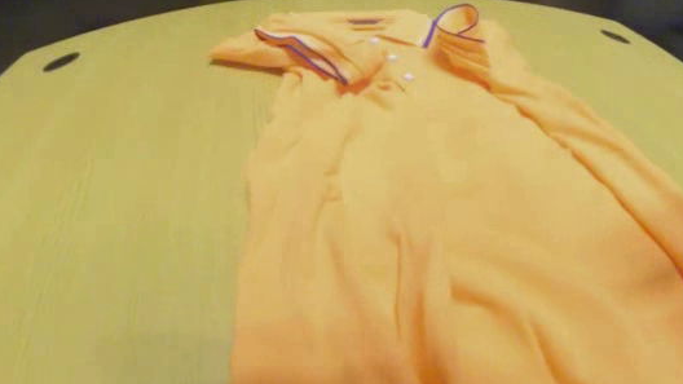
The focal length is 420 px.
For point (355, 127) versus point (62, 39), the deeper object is point (62, 39).
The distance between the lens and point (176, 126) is 29.7 cm.
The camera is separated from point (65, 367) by 14.6 cm.
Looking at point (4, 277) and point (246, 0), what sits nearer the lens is point (4, 277).
